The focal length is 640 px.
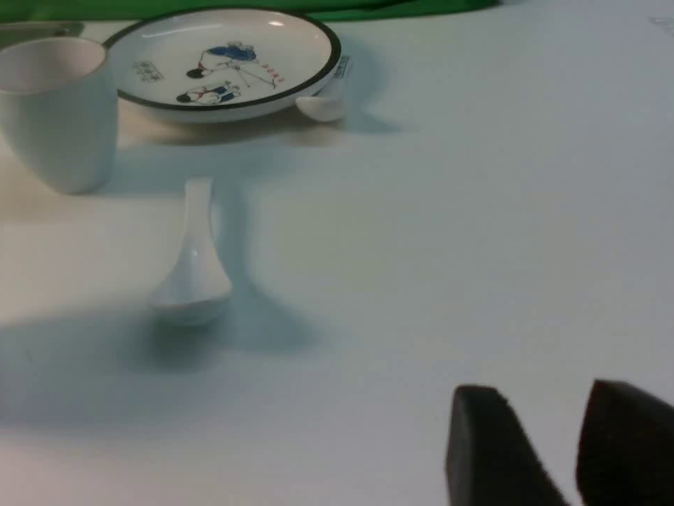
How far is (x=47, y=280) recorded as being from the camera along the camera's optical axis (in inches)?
12.98

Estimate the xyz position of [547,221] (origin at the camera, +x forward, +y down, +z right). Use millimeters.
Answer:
(368, -18, 119)

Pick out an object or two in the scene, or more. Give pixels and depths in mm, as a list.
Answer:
- white spoon (194, 260): 340 mm
- plain white cup (50, 112): 340 mm

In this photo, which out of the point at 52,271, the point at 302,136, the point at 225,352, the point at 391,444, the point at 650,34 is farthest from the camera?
the point at 650,34

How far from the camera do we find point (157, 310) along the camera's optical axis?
12.20 inches

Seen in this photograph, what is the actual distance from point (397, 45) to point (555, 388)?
0.364 m

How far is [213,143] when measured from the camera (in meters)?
0.434

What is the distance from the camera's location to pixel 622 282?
32.9 centimetres

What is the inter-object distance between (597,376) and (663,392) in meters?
0.026

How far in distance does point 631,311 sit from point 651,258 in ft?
0.149

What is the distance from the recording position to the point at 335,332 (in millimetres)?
302

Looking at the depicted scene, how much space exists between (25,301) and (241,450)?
14.6 cm

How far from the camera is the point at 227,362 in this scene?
0.945ft

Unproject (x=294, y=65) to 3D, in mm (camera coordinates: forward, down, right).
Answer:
(503, -147, -34)

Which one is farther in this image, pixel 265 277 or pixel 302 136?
pixel 302 136

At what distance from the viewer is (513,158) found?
1.371 feet

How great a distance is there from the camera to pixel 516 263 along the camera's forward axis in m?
0.340

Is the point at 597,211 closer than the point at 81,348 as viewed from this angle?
No
